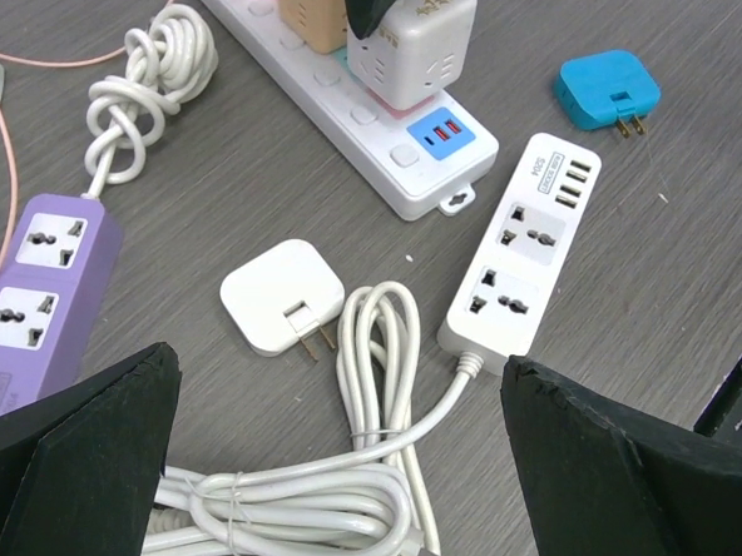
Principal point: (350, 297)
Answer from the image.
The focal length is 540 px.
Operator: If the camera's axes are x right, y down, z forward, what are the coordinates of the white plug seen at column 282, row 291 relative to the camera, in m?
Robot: -0.040, -0.004, 0.321
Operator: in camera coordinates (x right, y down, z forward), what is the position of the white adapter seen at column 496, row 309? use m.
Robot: 0.082, 0.007, 0.304
